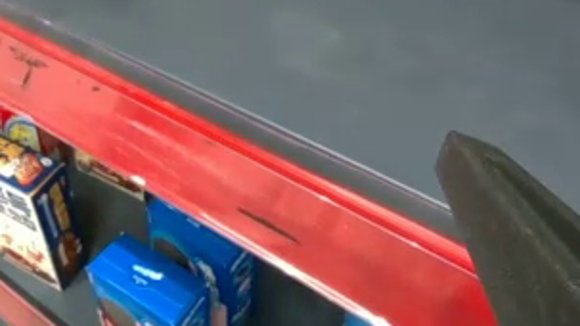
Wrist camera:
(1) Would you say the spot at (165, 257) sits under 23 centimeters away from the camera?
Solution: no
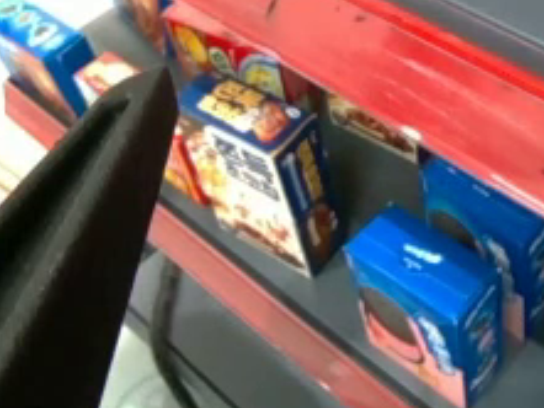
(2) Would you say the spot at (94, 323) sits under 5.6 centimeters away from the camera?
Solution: no
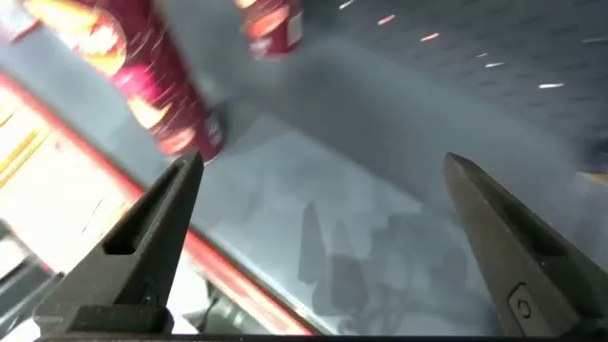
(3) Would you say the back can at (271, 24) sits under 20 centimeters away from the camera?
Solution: no
